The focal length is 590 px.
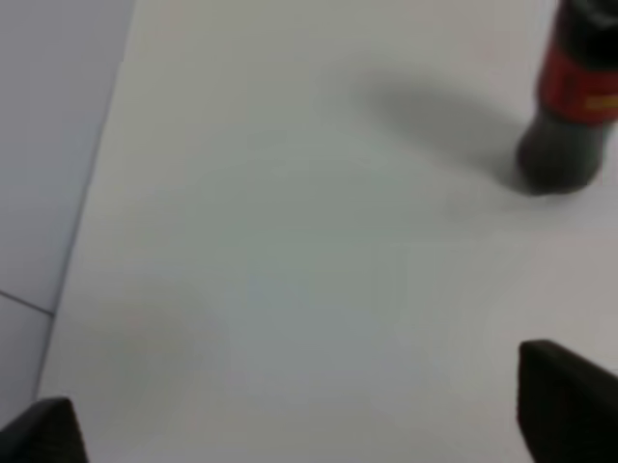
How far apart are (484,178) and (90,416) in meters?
0.358

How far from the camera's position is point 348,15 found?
574 millimetres

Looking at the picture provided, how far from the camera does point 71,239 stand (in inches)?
21.09

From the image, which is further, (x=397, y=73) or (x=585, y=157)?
(x=397, y=73)

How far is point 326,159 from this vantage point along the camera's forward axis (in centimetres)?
50.8

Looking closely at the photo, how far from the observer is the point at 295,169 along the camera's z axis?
0.510 m

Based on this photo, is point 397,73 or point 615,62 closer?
point 615,62

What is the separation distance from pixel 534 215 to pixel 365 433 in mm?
203

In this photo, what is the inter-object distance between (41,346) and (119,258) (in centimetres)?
9.5

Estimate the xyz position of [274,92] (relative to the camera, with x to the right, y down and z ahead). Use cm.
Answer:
(-3.1, -12.8, 55.4)

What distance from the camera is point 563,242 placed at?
430 mm

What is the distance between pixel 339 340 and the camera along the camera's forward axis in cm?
43.5

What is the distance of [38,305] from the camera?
49.6 cm

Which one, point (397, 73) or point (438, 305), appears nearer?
point (438, 305)

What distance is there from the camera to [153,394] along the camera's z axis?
1.482 ft

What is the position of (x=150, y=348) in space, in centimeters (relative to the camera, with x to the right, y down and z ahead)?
(-12.5, 9.6, 46.9)

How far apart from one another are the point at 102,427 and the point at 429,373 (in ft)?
0.815

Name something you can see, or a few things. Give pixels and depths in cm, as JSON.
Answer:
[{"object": "cola bottle", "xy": [570, 107], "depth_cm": 35.7}]
